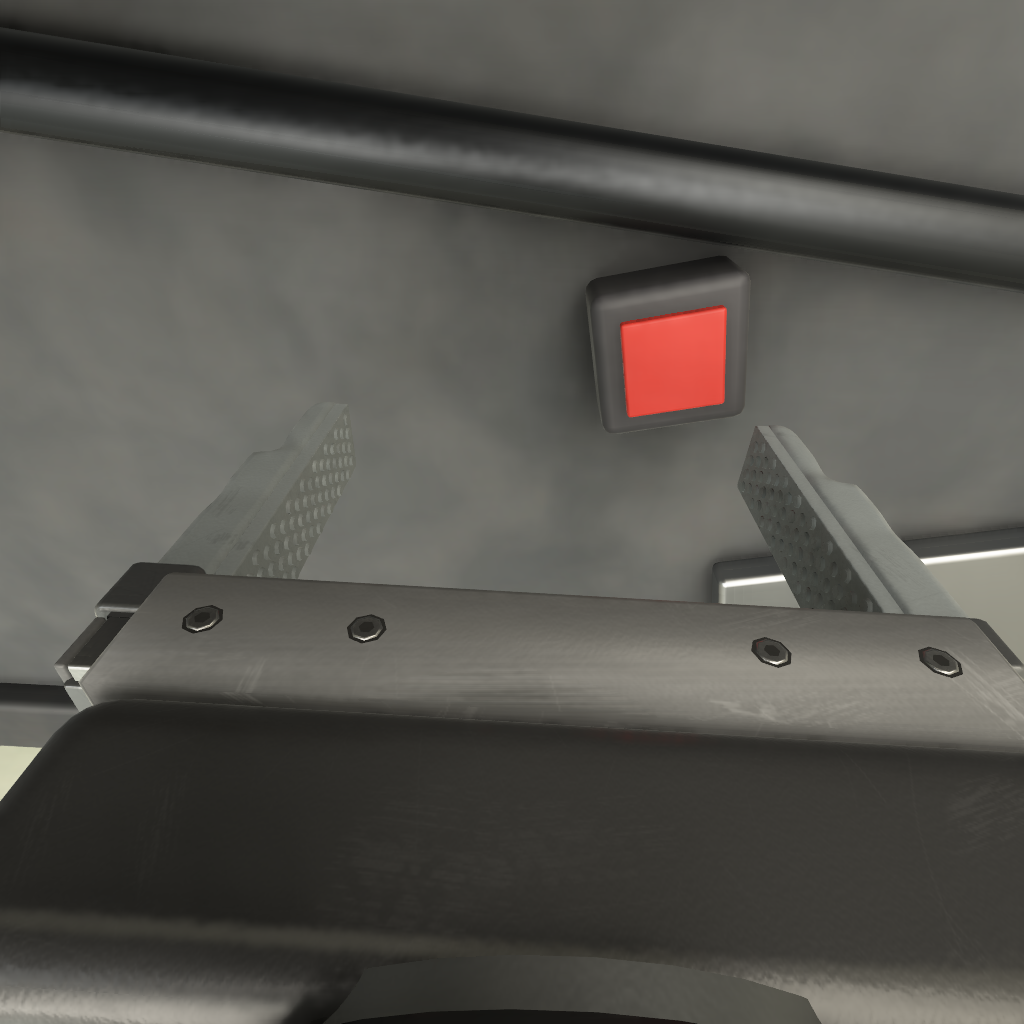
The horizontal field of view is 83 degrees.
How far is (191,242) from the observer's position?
18.1 cm

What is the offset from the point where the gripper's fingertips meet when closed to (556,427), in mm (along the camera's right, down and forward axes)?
(6, -13, 51)

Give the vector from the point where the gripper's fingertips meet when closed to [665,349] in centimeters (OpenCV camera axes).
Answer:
(3.4, -2.8, 0.3)

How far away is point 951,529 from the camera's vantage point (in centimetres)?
23.3

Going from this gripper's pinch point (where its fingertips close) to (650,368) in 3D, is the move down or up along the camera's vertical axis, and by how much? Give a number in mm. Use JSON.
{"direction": "up", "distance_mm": 23}

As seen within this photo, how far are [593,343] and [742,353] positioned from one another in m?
0.044

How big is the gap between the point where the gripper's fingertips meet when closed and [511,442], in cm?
5.7

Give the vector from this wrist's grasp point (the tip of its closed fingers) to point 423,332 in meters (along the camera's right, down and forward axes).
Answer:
(-0.040, -0.042, 0.032)

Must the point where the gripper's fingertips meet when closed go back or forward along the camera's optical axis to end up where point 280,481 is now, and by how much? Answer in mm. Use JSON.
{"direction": "back", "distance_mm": 39}

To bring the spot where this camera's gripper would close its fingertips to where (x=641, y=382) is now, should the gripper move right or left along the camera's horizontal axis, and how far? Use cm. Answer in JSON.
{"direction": "right", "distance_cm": 2.8}

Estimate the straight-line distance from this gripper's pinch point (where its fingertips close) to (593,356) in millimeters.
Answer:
40

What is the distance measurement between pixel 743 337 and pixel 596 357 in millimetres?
42

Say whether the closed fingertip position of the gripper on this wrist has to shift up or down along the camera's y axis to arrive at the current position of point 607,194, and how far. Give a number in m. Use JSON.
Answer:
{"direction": "up", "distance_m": 0.063}

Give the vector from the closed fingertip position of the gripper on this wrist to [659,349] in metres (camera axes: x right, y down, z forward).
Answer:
(0.032, -0.028, 0.003)

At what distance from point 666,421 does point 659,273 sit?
4.4cm

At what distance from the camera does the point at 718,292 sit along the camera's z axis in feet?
0.522

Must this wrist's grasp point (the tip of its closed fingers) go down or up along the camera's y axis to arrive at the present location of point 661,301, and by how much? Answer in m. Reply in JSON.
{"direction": "up", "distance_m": 0.040}

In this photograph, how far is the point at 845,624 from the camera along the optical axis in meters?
0.076

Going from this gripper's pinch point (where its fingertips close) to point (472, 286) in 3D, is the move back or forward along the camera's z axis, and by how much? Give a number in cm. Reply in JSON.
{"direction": "forward", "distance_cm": 2.3}

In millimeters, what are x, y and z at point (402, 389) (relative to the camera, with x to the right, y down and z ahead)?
(-39, -44, 207)
